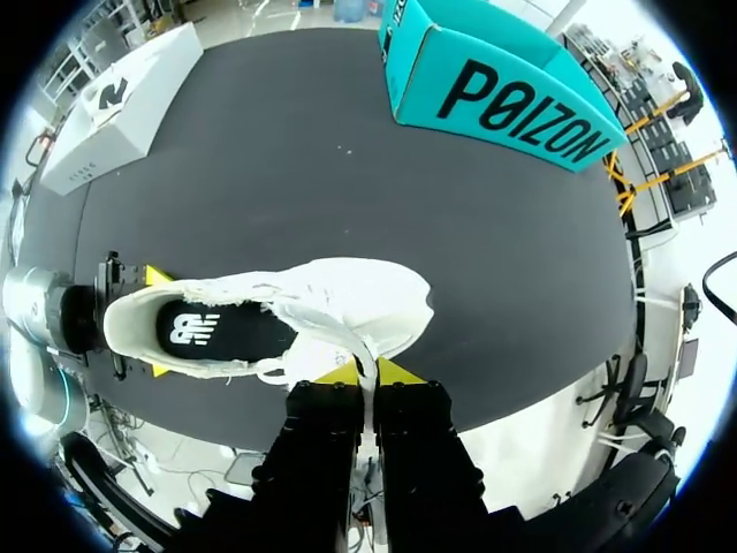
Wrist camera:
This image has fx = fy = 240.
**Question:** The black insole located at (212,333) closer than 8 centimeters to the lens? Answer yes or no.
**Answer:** No

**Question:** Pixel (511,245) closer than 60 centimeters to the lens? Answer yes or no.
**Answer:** Yes

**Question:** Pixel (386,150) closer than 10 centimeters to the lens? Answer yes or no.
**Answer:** No

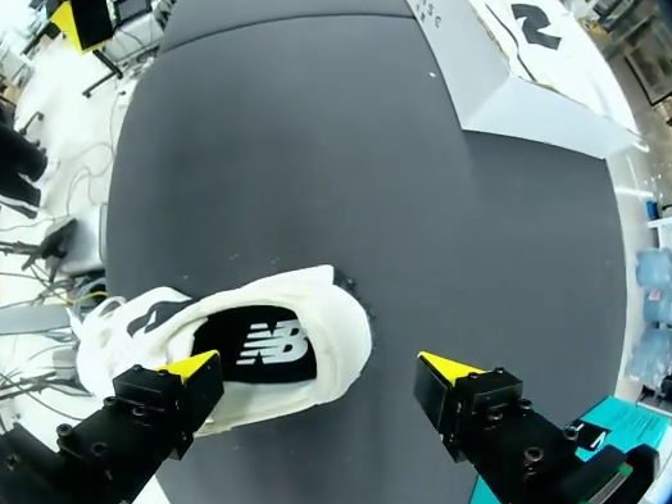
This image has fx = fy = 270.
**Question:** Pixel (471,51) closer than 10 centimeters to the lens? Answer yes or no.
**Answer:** No

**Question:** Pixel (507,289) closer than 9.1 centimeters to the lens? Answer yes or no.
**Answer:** No

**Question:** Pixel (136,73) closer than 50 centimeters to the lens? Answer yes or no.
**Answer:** No

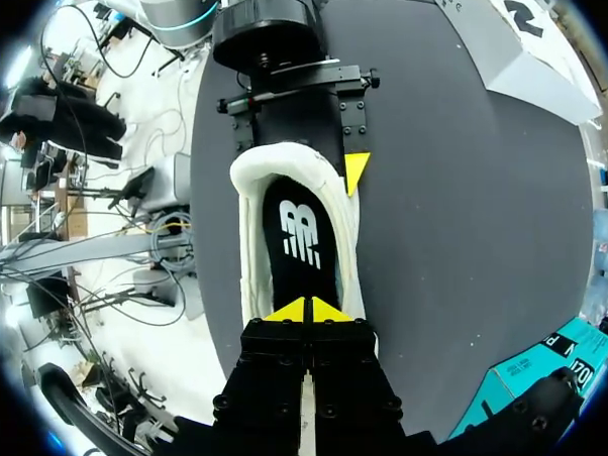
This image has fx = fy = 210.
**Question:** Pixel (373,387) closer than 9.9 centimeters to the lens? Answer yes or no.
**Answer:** Yes

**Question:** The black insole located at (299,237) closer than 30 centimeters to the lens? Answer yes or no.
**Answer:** Yes

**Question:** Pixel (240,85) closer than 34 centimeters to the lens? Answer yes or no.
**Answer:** Yes

